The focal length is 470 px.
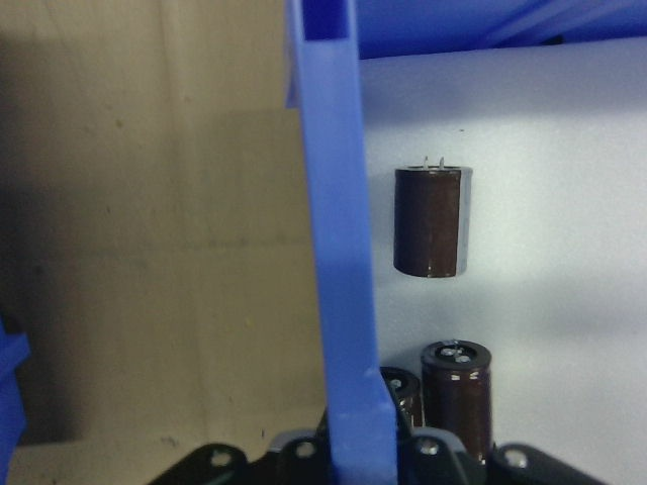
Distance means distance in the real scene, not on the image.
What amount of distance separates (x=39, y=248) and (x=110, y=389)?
0.324 feet

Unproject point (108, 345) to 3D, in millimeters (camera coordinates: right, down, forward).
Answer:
(-136, 64, 291)

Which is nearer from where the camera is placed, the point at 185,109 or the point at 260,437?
the point at 185,109

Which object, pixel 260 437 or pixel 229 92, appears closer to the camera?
pixel 229 92

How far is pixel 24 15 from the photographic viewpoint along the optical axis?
0.244 meters

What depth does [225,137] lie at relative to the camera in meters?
0.270

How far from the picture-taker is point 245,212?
28.1 cm

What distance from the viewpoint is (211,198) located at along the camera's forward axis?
0.277 meters

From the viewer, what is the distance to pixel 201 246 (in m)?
0.283

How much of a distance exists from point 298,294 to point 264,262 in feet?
0.099

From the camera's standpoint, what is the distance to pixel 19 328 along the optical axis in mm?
283

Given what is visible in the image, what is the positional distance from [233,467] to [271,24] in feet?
0.753

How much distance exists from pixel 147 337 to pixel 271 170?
0.131 meters

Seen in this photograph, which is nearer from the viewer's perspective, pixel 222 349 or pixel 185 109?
pixel 185 109

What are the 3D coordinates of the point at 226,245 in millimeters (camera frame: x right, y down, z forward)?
(-61, 2, 284)

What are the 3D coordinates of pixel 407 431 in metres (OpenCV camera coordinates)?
(0.021, 0.051, 0.125)

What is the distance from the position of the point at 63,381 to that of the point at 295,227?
0.577 ft

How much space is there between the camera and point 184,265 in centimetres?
28.4

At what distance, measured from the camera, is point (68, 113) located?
0.846 ft

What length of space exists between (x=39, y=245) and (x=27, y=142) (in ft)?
0.192

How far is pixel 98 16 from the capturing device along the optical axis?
24.8cm
